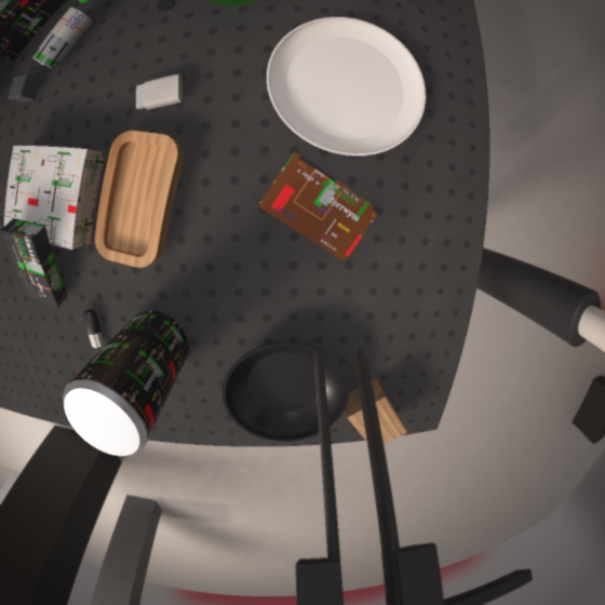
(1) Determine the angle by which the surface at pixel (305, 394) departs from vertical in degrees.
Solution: 90
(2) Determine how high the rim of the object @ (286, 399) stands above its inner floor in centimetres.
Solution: 2.3
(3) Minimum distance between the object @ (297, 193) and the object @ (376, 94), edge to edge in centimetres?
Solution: 1.5
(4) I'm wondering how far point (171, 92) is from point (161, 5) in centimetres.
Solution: 11.1
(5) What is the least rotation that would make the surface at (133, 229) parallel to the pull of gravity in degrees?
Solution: 90
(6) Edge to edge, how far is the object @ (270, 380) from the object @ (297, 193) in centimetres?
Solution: 7.7
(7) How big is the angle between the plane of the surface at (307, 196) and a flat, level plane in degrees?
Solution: 0
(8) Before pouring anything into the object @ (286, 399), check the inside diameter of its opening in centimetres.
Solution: 11.3
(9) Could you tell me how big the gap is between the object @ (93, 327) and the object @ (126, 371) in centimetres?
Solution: 3.3
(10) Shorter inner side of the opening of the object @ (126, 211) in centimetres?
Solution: 4.6
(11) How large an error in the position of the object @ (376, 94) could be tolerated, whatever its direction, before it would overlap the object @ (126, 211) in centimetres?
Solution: 8.0
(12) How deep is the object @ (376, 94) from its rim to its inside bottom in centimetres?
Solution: 1.1
